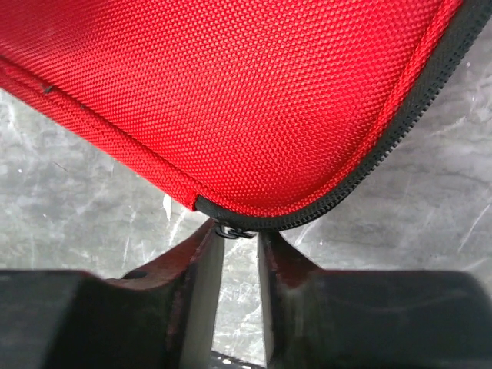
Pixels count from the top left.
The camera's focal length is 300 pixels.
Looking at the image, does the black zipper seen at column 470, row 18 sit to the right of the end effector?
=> Yes
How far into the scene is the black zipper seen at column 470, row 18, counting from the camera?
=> 7.8 centimetres
